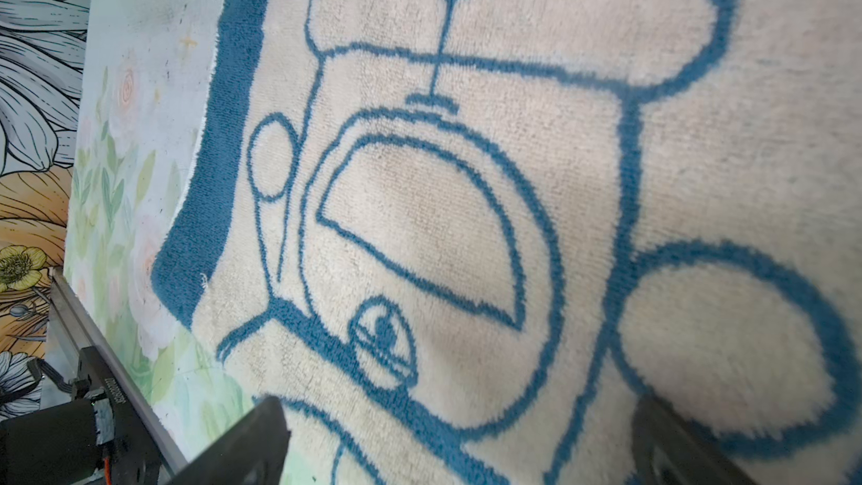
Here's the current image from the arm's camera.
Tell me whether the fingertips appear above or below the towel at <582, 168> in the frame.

below

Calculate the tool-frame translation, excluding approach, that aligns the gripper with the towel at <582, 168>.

3.7 centimetres right; 5.3 centimetres up

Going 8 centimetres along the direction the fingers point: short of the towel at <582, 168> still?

no

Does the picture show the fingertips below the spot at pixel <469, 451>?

no

